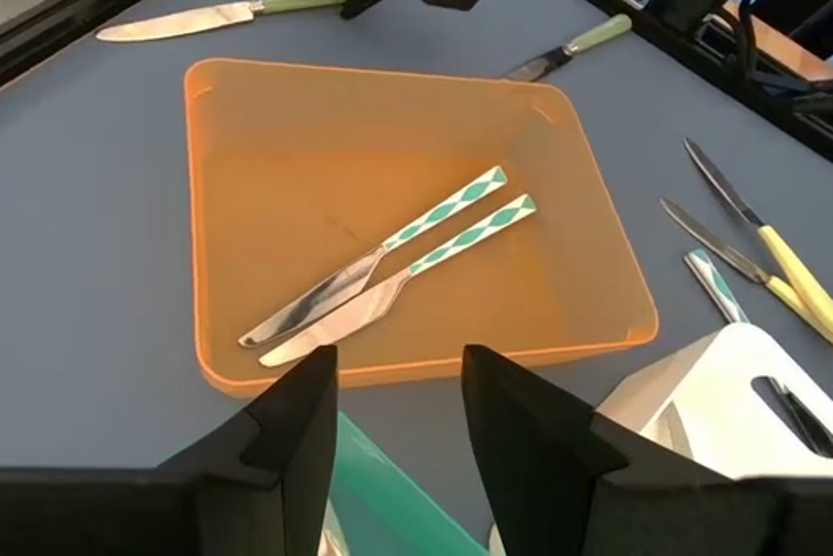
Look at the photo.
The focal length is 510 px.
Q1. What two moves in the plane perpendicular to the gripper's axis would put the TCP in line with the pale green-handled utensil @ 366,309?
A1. 0.1 in left / 2.8 in down

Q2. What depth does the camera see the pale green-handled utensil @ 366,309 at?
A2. about 12.4 in

